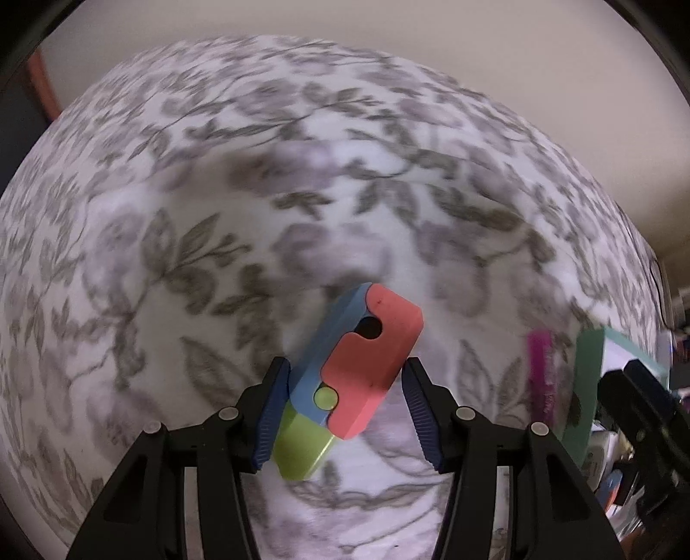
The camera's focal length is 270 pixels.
**Question:** Report the point-to-point distance between the spot at (437, 255) and the floral blanket at (216, 216).
**Answer:** 14 cm

**Question:** Guess how far the spot at (546, 324) is from the lens.
**Answer:** 16 cm

**Question:** Looking at this photo, is the spot at (296, 395) farther from the camera than the spot at (437, 255)? Write 1 for yes and 0 for no.
**Answer:** 0

**Question:** What's the as-the-crow-flies distance from the spot at (197, 169) to the spot at (313, 500)?
**Answer:** 22 cm

**Question:** What distance separates the floral blanket at (216, 216) from the camera?
**Answer:** 15 cm

**Question:** What is the range offset of the spot at (197, 169) behind the spot at (313, 500)?
**Answer:** 4 cm

**Question:** depth of the spot at (312, 253)
**Answer:** 15 cm

